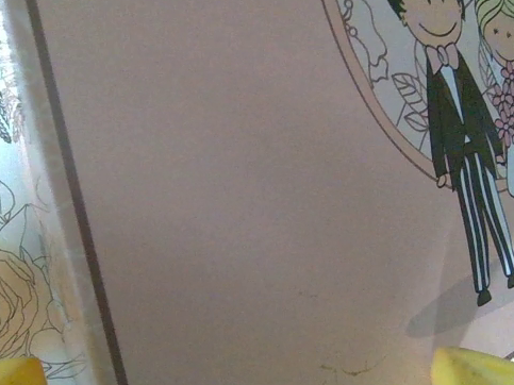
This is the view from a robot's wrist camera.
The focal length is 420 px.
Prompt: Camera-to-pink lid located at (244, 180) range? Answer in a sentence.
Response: Its depth is about 8.2 cm.

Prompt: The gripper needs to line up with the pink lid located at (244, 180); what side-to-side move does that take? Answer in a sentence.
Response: My estimate is 0.2 cm right.

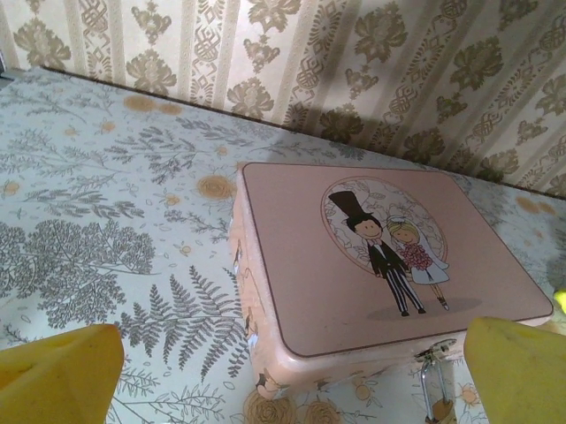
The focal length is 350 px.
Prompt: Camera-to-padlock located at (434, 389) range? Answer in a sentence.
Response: Its depth is about 29.2 cm.

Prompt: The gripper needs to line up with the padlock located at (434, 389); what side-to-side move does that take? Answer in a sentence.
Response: My estimate is 12.5 cm right.

